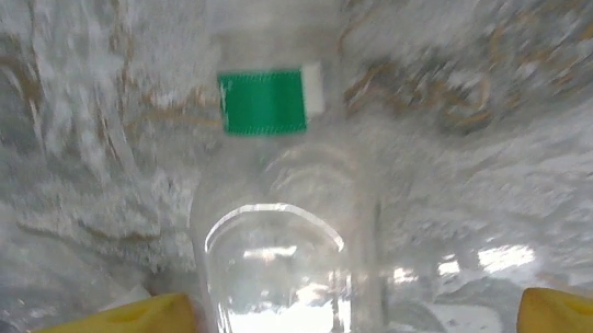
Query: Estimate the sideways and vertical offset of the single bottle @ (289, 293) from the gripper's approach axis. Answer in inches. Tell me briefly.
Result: You'd move 1.1 inches to the left and 2.7 inches down.
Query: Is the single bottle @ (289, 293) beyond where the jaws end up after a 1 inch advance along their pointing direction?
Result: yes
